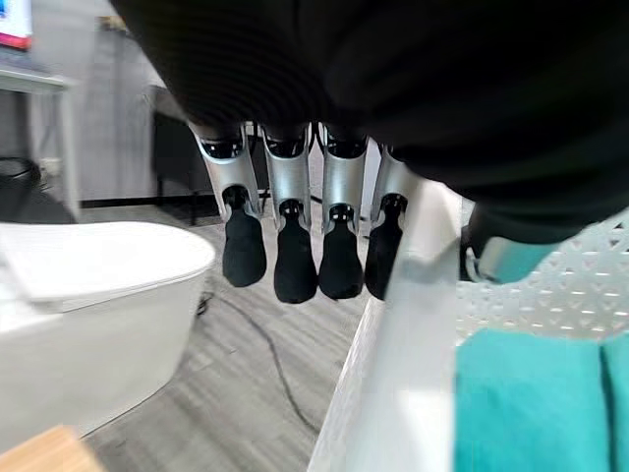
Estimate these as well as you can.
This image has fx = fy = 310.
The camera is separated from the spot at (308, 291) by 12.8 centimeters.
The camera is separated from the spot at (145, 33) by 6.3 centimeters.
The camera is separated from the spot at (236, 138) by 11.0 centimeters.
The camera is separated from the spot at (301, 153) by 11.8 centimeters.
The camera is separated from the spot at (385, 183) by 11.4 centimeters.
